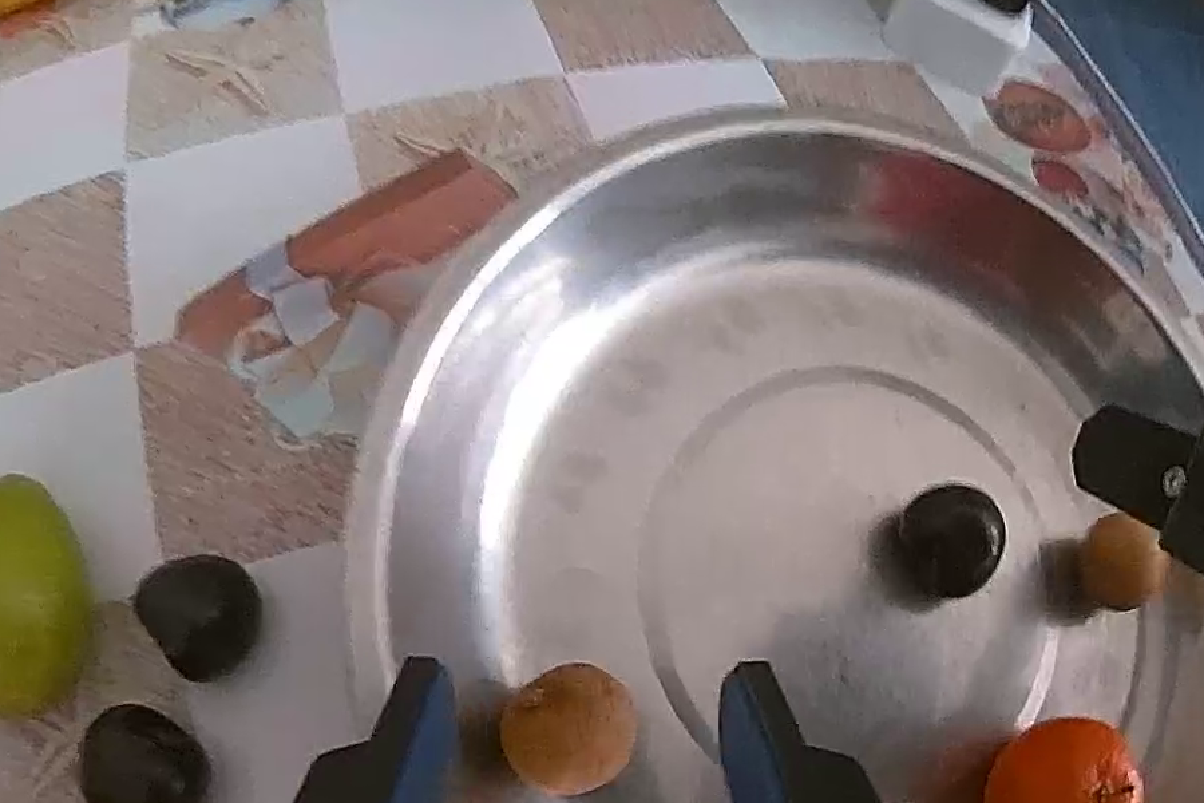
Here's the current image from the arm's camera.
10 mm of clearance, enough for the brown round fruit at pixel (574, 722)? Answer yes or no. No
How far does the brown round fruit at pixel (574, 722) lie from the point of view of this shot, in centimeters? ~14.8 cm
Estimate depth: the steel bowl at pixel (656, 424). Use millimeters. ~194 mm
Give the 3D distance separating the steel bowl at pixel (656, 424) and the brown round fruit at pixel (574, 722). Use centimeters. ~7.5 cm
